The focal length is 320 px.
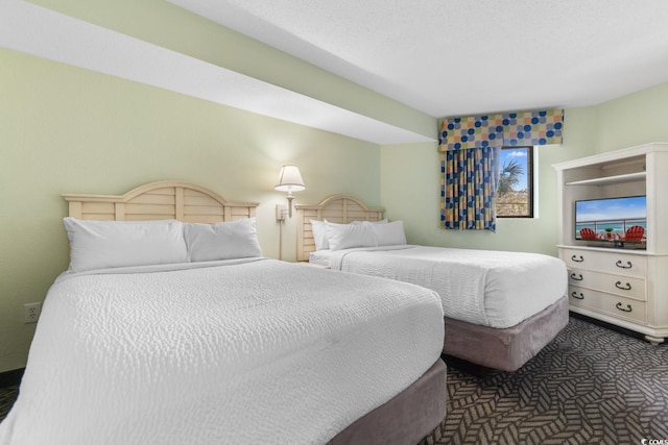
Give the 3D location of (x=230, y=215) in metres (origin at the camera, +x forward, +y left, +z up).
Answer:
(2.93, 0.96, 0.07)

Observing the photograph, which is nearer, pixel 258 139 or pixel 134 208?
pixel 134 208

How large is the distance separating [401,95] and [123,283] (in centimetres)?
308

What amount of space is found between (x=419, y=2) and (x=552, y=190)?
2.96 meters

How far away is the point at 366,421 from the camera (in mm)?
1061

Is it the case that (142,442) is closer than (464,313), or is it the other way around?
(142,442)

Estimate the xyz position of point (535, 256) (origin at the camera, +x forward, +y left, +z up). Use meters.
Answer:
(2.57, -1.64, -0.28)

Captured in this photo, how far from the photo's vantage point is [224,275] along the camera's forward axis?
5.71 ft

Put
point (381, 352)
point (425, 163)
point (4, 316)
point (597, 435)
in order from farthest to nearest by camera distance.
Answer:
point (425, 163) > point (4, 316) > point (597, 435) > point (381, 352)

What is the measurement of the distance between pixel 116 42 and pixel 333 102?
1649 millimetres

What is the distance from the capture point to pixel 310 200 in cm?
365

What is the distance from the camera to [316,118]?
10.8 ft

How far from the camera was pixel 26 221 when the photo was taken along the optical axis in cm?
200

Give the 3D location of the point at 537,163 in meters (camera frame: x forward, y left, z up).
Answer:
(3.92, -2.51, 0.74)

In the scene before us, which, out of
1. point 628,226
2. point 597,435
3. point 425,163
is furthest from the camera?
point 425,163

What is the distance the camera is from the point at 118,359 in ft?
2.35

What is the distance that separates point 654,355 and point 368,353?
8.81 feet

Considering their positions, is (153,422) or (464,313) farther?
(464,313)

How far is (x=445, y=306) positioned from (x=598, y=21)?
7.10 ft

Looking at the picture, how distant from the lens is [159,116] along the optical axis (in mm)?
2521

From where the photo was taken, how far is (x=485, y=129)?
13.0 feet

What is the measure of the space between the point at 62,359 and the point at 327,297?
786 millimetres

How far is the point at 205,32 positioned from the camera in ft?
6.98
